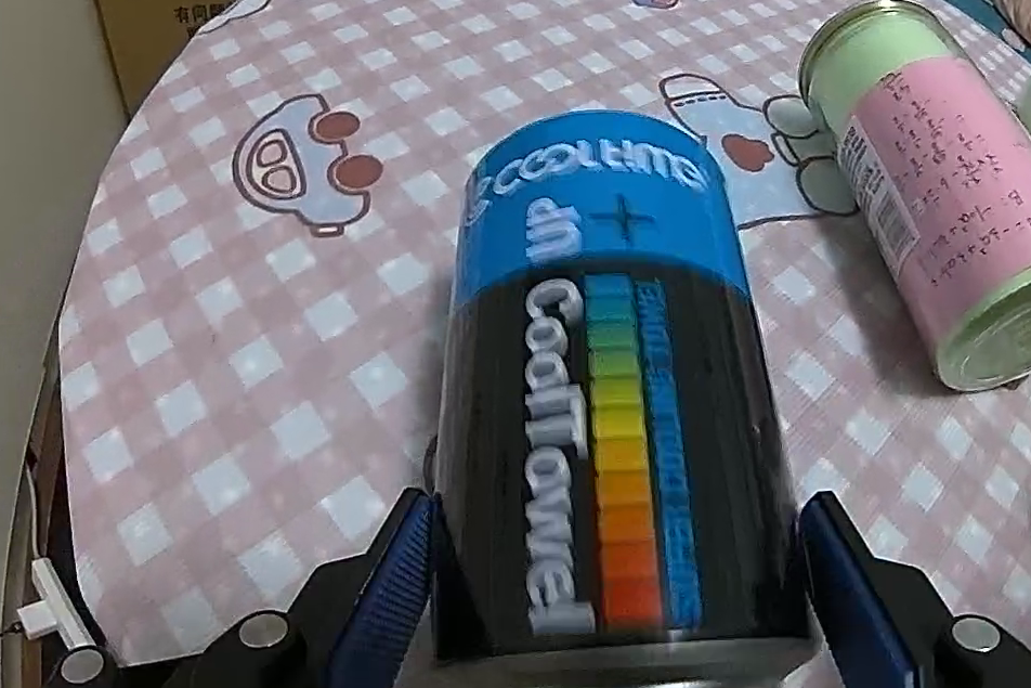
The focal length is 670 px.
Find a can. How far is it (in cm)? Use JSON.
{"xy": [615, 544], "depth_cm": 8.4}
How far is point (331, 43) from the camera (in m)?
0.235
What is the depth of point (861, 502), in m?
0.173
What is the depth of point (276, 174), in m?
0.192
